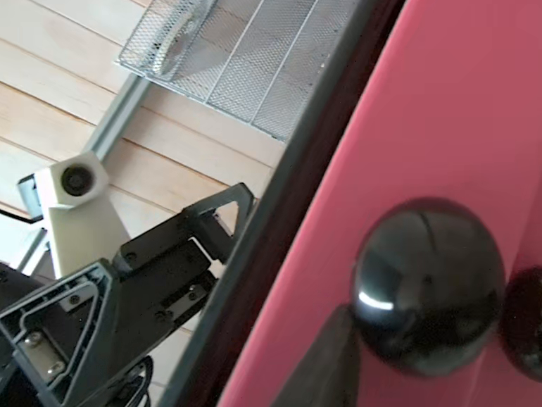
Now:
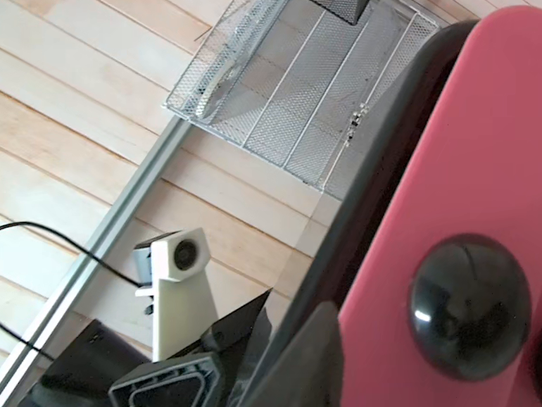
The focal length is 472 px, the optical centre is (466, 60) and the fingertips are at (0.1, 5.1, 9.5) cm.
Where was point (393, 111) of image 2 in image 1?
[336, 56]
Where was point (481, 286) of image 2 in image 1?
[443, 262]
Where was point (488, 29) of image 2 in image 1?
out of view
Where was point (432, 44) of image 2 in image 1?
out of view
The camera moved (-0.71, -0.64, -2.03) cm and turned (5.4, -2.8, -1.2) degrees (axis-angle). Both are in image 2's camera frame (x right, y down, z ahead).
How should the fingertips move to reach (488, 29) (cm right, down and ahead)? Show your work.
In image 1: out of view, so can't triangulate
Depth ≈ 15.7 cm
Right of the camera = (x − centre x) × depth / focal length = (488 − 466) × 15.7 / 472 = 0.7 cm
Down from the camera = (y − centre y) × depth / focal length = (29 − 60) × 15.7 / 472 = -1.0 cm
From the fingertips = (right, down, depth) − fingertips = (0.7, -1.0, 15.7) − (0.1, 5.1, 9.5) = (0.6, -6.1, 6.2) cm
Between the fingers? no
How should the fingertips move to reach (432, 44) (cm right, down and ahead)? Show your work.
In image 1: out of view, so can't triangulate
Depth ≈ 19.0 cm
Right of the camera = (x − centre x) × depth / focal length = (432 − 466) × 19.0 / 472 = -1.4 cm
Down from the camera = (y − centre y) × depth / focal length = (44 − 60) × 19.0 / 472 = -0.6 cm
From the fingertips = (right, down, depth) − fingertips = (-1.4, -0.6, 19.0) − (0.1, 5.1, 9.5) = (-1.5, -5.7, 9.5) cm
Between the fingers? no
